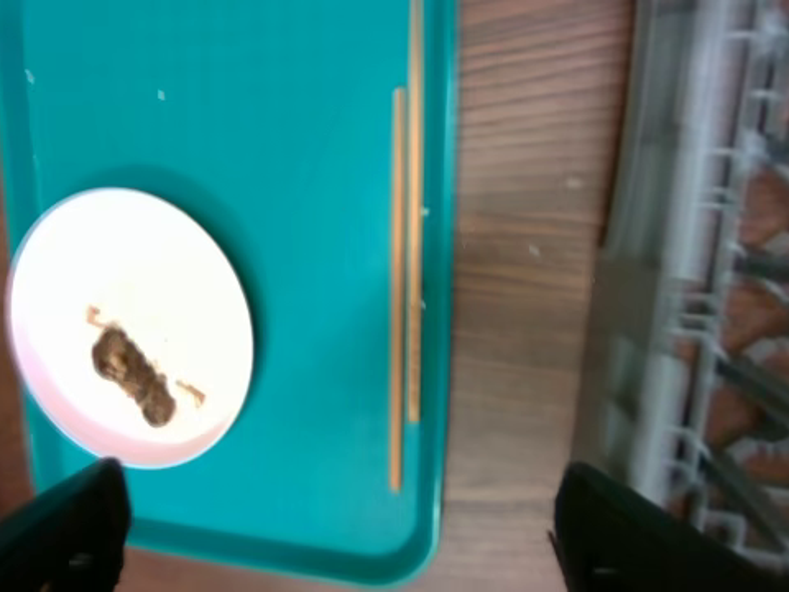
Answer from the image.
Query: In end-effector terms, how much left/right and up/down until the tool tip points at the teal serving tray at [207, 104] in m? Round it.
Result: 0.08 m to the left, 0.04 m up
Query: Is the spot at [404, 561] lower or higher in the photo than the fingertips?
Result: lower
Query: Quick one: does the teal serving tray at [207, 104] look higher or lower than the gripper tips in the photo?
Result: higher
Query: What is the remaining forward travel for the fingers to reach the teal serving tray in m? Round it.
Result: 0.28 m
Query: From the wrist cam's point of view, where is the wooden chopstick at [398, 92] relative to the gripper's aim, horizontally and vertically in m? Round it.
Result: 0.03 m to the right, 0.05 m up
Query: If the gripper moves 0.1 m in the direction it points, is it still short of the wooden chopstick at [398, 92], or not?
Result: yes
